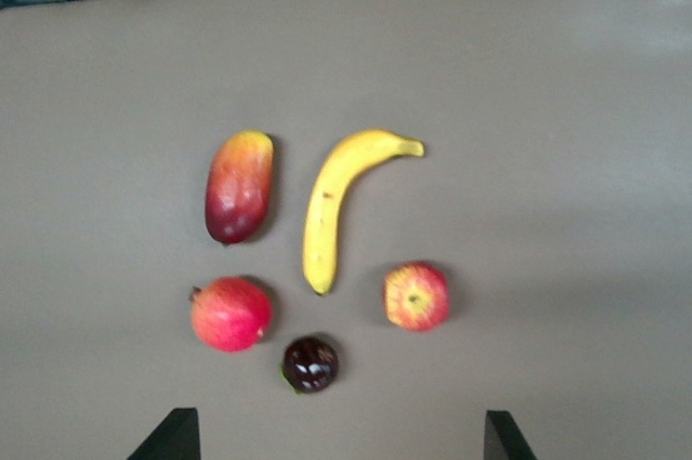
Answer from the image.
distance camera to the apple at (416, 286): 47 centimetres.
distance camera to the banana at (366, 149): 49 centimetres.
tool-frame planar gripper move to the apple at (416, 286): 5 centimetres to the right, 0 centimetres up.
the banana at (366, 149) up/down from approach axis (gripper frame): 14 centimetres up.
